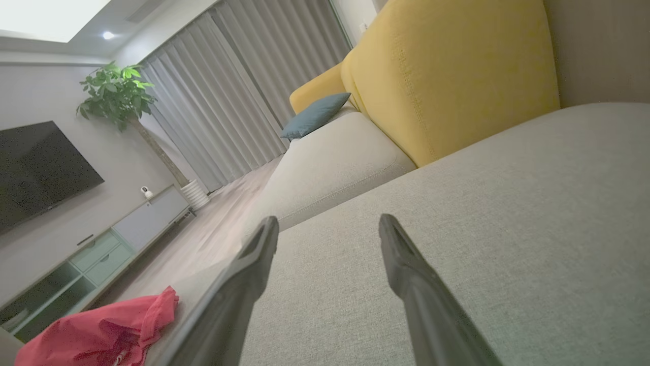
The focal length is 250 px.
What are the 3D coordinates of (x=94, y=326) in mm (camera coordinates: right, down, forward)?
(-342, 183, 355)

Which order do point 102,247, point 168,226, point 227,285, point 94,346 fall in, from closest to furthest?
point 227,285, point 94,346, point 102,247, point 168,226

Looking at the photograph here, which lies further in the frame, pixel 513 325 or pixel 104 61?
pixel 104 61

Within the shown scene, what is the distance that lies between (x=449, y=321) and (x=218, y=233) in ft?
7.279

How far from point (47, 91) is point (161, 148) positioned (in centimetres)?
124.5

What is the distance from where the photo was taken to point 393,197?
403 millimetres

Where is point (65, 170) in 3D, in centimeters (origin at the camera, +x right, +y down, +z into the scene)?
(-241.7, -30.8, 222.5)

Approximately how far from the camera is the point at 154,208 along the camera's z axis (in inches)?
103.73

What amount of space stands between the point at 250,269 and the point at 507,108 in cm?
62.0

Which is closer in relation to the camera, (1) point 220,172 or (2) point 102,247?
(2) point 102,247

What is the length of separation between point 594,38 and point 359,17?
6.840 ft

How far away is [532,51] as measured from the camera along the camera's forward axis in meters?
0.458

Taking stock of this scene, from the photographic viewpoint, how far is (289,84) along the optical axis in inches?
137.68

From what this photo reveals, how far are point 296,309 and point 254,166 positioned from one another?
393.7cm

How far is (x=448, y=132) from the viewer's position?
1.760 ft

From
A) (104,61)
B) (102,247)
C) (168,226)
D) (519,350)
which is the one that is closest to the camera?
(519,350)

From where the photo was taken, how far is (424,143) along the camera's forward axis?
57.7cm

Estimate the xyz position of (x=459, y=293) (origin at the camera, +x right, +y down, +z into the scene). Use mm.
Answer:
(116, 77, 214)

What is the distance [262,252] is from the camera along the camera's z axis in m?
0.087

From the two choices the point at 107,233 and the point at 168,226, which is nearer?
the point at 107,233

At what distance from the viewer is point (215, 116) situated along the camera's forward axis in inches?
145.59

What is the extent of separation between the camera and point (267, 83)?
349.3 cm

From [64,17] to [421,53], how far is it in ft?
11.636
